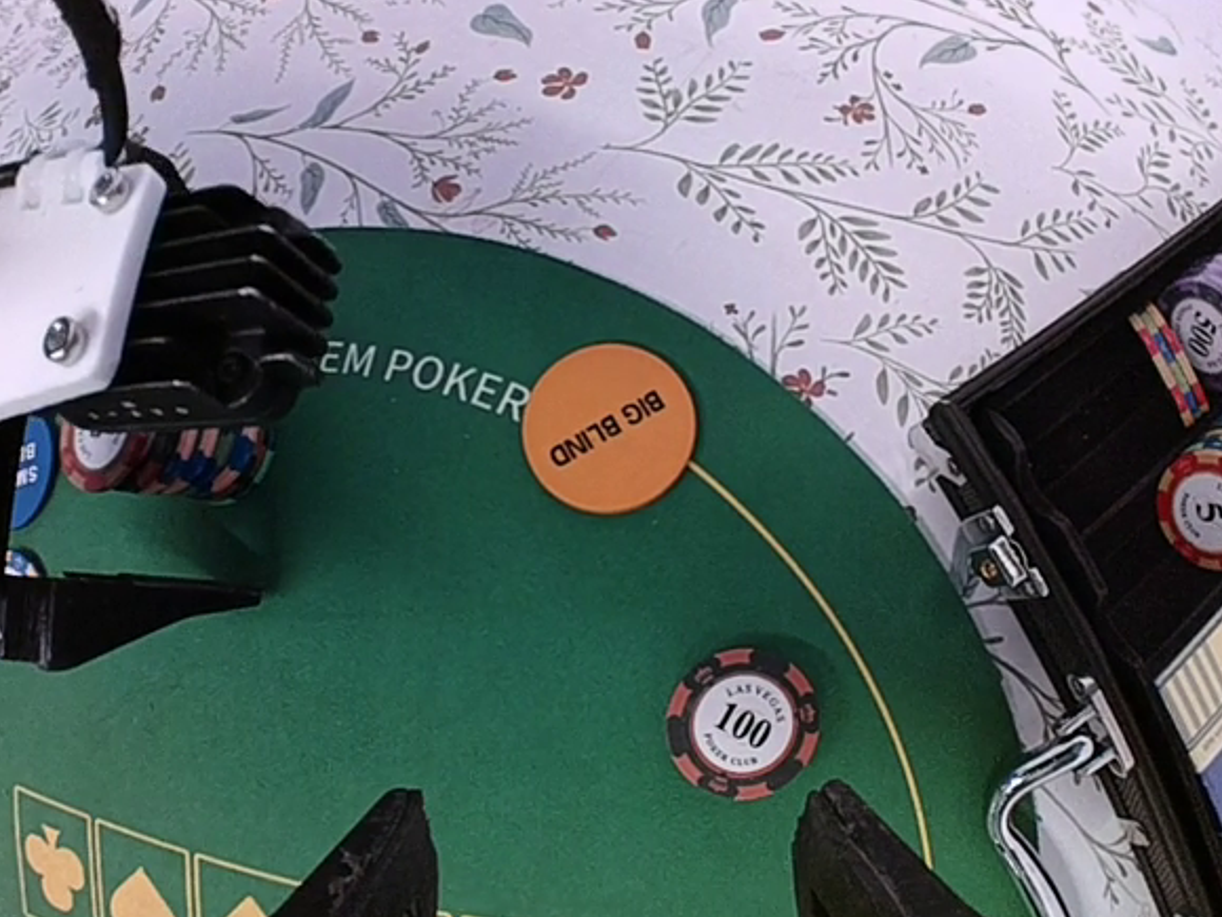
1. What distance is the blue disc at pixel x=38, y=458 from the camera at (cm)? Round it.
21 cm.
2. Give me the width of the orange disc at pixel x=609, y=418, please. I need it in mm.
48 mm.
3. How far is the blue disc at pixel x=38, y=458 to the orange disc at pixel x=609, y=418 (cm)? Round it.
22 cm.
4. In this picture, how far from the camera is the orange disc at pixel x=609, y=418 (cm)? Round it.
20 cm.
